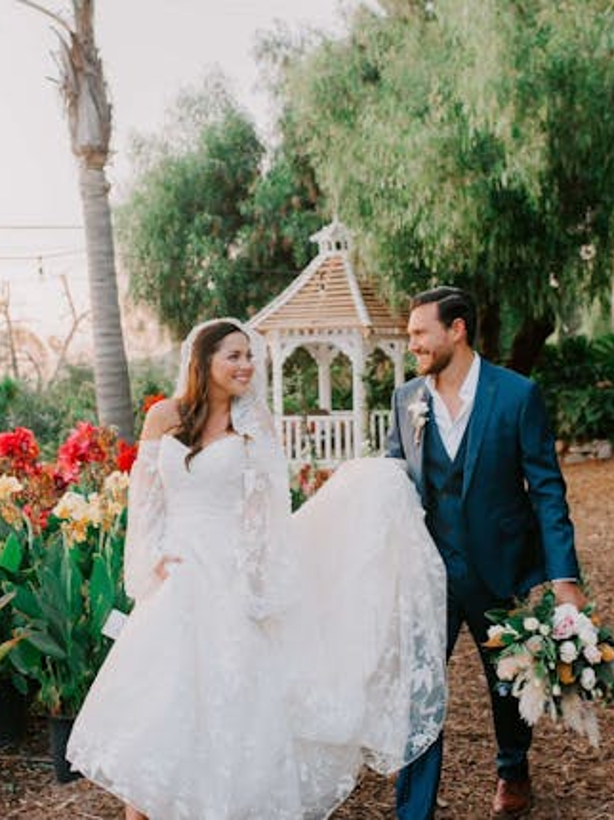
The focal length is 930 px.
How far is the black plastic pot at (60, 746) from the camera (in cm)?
380.9
